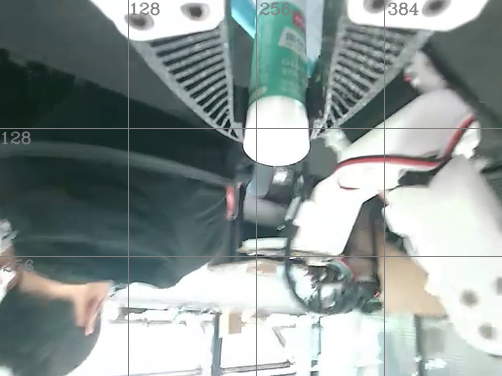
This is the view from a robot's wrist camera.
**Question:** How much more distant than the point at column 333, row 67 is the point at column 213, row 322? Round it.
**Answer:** 2.2 m

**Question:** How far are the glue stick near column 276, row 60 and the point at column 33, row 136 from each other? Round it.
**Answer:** 0.5 m

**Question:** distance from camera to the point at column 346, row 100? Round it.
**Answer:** 0.1 m

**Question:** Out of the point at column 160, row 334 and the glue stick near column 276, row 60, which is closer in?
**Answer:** The glue stick near column 276, row 60

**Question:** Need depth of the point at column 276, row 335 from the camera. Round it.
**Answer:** 2.4 m

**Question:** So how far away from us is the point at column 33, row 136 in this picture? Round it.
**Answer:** 0.6 m

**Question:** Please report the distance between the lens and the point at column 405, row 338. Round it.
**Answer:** 2.8 m

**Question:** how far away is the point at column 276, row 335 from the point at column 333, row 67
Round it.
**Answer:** 2.6 m

